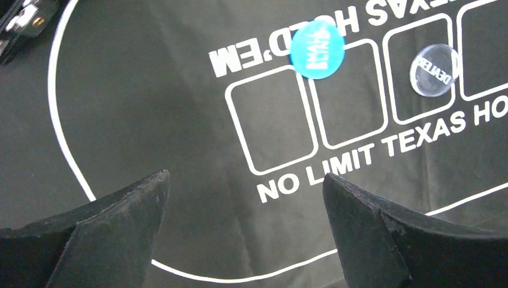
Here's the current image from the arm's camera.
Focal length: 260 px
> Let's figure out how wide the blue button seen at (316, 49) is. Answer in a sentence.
The blue button seen at (316, 49) is roughly 5.0 cm across.
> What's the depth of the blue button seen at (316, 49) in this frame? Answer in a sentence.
The photo places the blue button seen at (316, 49) at a depth of 23.1 cm.
